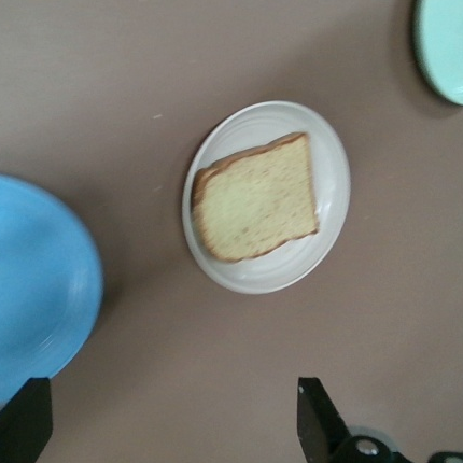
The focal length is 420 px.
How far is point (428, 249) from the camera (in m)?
0.584
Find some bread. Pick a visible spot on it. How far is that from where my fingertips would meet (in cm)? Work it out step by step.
Where the fingertips would meet: pixel (176, 385), depth ~ 16.4 cm
Bread: pixel (253, 200), depth ~ 42.5 cm
Forward = object depth - fingertip depth = 42.5 - 16.4 = 26.1 cm
Right of the fingertips ~ 6.2 cm
Down from the fingertips ~ -8.9 cm
Straight-line distance = sqrt(forward**2 + right**2 + down**2) = sqrt(26.1**2 + 6.2**2 + (-8.9)**2) = 28.3 cm
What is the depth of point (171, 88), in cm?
38.8
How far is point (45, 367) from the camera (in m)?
0.377
